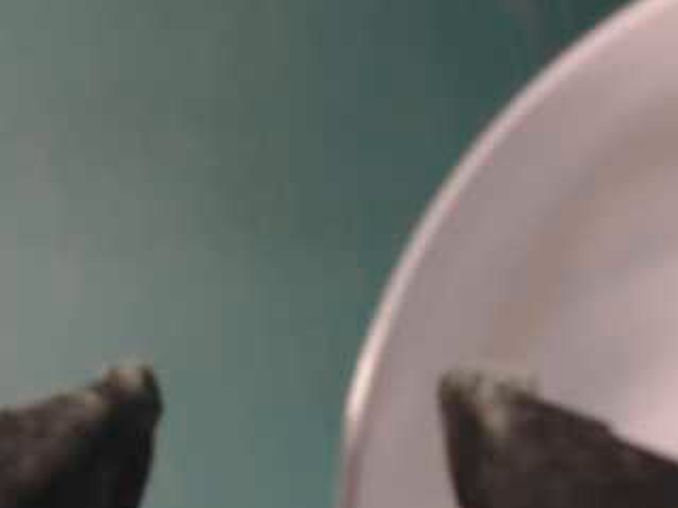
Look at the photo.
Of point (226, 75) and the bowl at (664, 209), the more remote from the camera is point (226, 75).
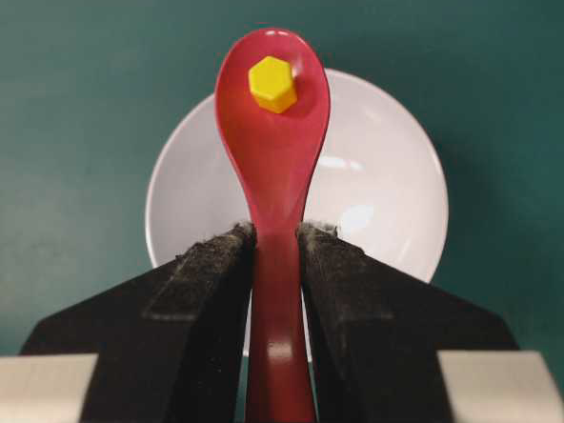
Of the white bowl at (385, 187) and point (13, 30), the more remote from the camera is point (13, 30).
